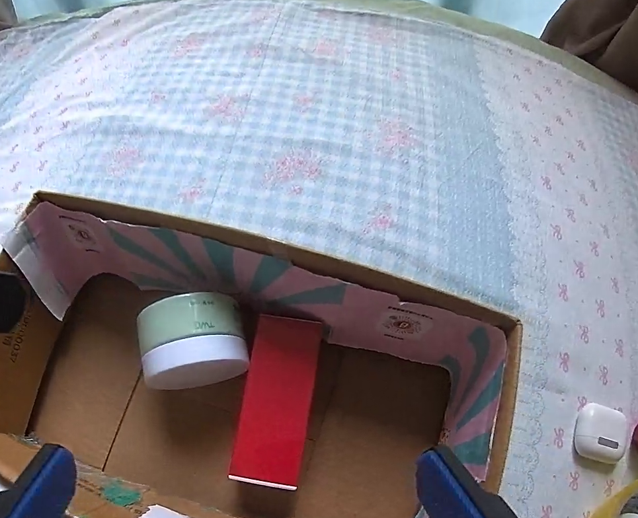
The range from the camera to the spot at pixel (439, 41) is 47.8 centimetres.
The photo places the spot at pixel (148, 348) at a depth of 22.1 centimetres.
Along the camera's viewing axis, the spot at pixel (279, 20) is 48.5 centimetres out.
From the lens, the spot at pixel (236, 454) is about 21.2 centimetres away.
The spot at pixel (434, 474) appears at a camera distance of 9.5 centimetres.
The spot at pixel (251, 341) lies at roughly 27.1 centimetres from the camera.
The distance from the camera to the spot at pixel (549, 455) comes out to 25.3 centimetres.
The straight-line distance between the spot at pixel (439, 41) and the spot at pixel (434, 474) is 54.0 centimetres.
